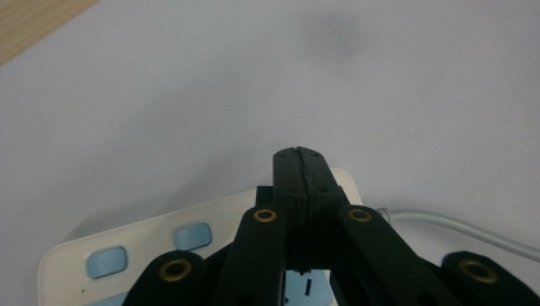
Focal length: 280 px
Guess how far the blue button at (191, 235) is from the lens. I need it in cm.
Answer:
Depth: 13.9 centimeters.
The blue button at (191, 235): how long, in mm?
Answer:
Around 18 millimeters long.
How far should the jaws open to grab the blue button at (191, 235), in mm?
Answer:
Something like 11 millimeters.
